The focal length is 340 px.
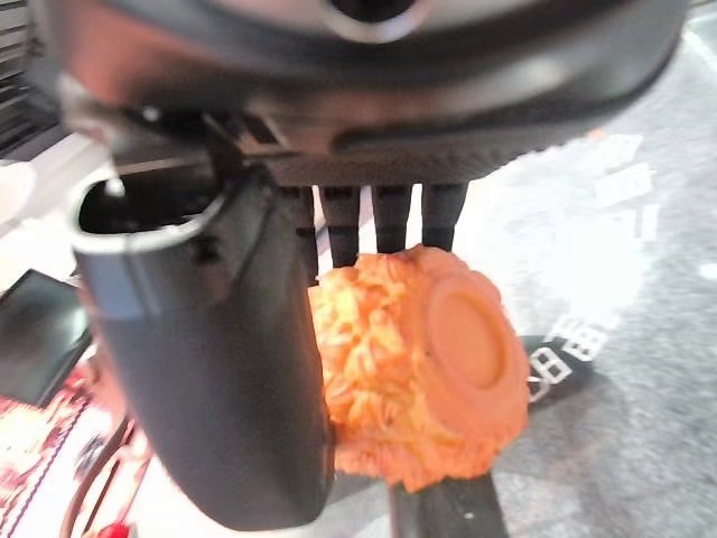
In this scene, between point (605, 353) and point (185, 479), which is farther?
point (605, 353)

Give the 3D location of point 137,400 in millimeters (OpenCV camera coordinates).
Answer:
(-32, 18, 48)

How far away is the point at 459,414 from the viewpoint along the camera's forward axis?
8.4cm

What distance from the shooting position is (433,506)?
3.60 inches

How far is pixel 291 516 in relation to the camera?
66 millimetres

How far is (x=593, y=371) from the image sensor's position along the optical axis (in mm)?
128

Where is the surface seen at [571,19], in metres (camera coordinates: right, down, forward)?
(0.026, -0.031, 0.041)

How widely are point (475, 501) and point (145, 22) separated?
120 millimetres

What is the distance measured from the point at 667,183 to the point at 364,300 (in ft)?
0.450

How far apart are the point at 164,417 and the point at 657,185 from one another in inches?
7.35

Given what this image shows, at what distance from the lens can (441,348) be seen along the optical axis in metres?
0.089

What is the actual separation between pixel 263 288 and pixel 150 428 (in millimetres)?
27

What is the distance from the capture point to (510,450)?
136 mm

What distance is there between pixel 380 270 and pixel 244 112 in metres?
0.065

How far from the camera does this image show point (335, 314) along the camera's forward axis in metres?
0.096

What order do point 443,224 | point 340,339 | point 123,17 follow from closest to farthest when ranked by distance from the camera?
1. point 123,17
2. point 340,339
3. point 443,224

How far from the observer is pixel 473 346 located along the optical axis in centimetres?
9.5

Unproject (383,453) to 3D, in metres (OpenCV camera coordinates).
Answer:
(0.006, 0.042, 0.081)

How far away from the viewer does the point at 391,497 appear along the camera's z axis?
0.094 metres

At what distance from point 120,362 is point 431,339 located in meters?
0.068

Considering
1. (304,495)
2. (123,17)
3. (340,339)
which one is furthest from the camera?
(340,339)

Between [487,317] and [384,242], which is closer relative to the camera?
[487,317]
